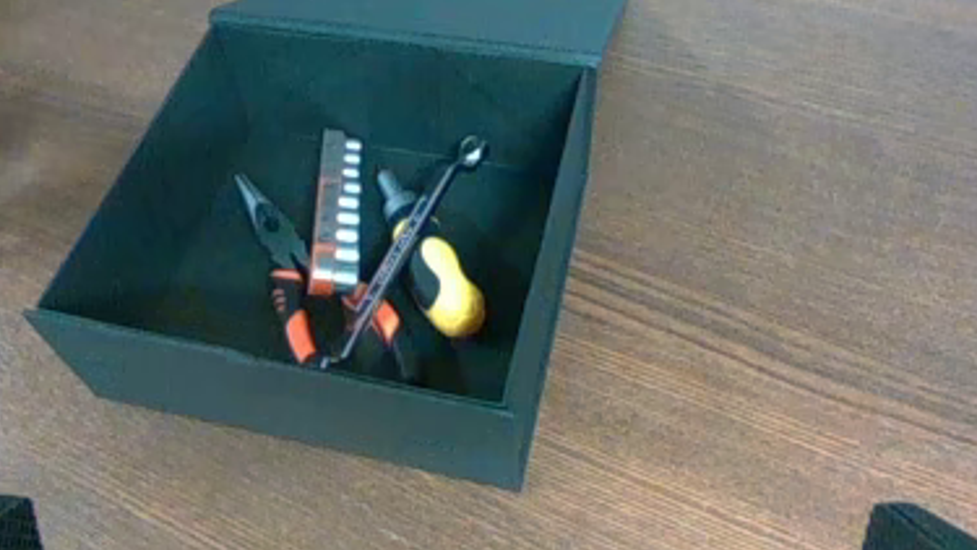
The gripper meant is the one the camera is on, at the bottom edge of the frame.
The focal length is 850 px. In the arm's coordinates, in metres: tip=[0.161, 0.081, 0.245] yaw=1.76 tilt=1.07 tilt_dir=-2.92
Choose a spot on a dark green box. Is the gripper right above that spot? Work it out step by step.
Dark green box: pixel (423, 43)
Going straight down, the gripper lands: below the image
Offset right in the image ~ -0.025 m
Offset up in the image ~ 0.293 m
Image right, in the arm's axes = (cos(yaw), sin(yaw)) = (cos(1.76), sin(1.76)) = (-0.188, 0.982)
Image up, in the arm's axes = (-sin(yaw), cos(yaw)) = (-0.982, -0.188)
Move = offset right * image right + offset up * image up = -0.025 * (-0.188, 0.982) + 0.293 * (-0.982, -0.188) = (-0.283, -0.080) m
Target = tip + move = (0.161, 0.081) + (-0.283, -0.080) = (-0.122, 0.001) m
Distance to move = sqrt((-0.283)**2 + (-0.080)**2) = 0.294 m
Lined up (within 0.02 m)? 0.294 >= 0.02, so no
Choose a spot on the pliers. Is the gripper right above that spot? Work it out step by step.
Pliers: pixel (274, 228)
Going straight down, the gripper lands: below the image
Offset right in the image ~ -0.108 m
Offset up in the image ~ 0.237 m
Image right, in the arm's axes = (cos(yaw), sin(yaw)) = (cos(1.76), sin(1.76)) = (-0.188, 0.982)
Image up, in the arm's axes = (-sin(yaw), cos(yaw)) = (-0.982, -0.188)
Move = offset right * image right + offset up * image up = -0.108 * (-0.188, 0.982) + 0.237 * (-0.982, -0.188) = (-0.212, -0.151) m
Target = tip + move = (0.161, 0.081) + (-0.212, -0.151) = (-0.051, -0.070) m
Distance to move = sqrt((-0.212)**2 + (-0.151)**2) = 0.260 m
Lined up (within 0.02 m)? 0.260 >= 0.02, so no
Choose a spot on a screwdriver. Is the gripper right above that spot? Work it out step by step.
Screwdriver: pixel (446, 298)
Going straight down, the gripper lands: below the image
Offset right in the image ~ -0.017 m
Offset up in the image ~ 0.178 m
Image right, in the arm's axes = (cos(yaw), sin(yaw)) = (cos(1.76), sin(1.76)) = (-0.188, 0.982)
Image up, in the arm's axes = (-sin(yaw), cos(yaw)) = (-0.982, -0.188)
Move = offset right * image right + offset up * image up = -0.017 * (-0.188, 0.982) + 0.178 * (-0.982, -0.188) = (-0.172, -0.050) m
Target = tip + move = (0.161, 0.081) + (-0.172, -0.050) = (-0.011, 0.031) m
Distance to move = sqrt((-0.172)**2 + (-0.050)**2) = 0.179 m
Lined up (within 0.02 m)? 0.179 >= 0.02, so no
